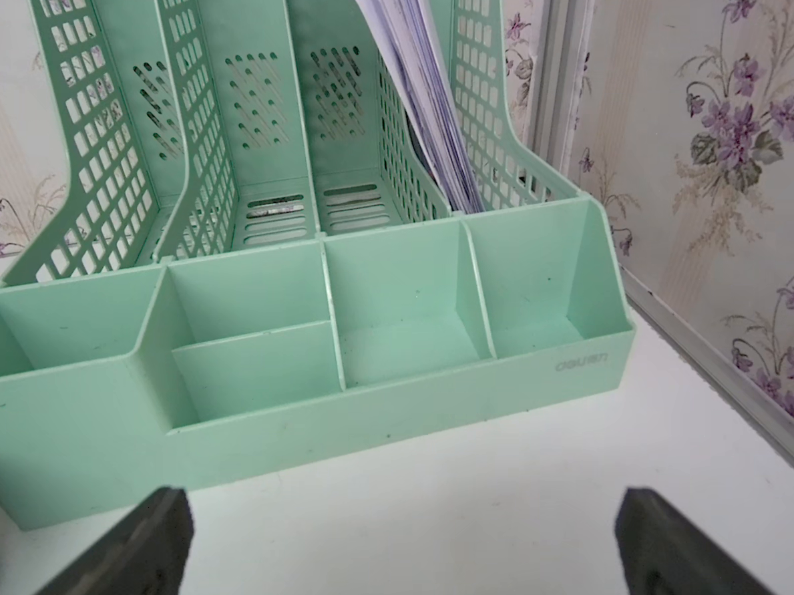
Determine whether the green organiser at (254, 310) is within 9 cm of the end-effector fingertips. No.
